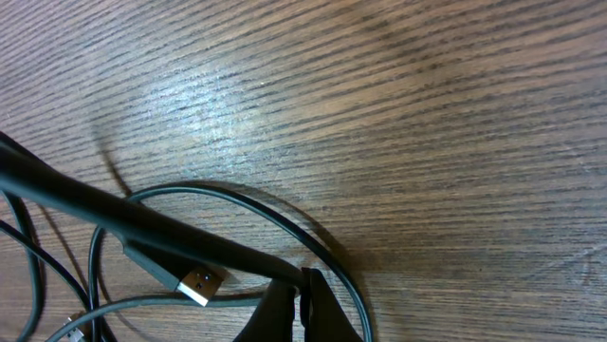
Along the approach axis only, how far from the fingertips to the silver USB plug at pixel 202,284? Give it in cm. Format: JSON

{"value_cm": 1.3}

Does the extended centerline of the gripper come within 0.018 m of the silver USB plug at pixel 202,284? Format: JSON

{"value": false}

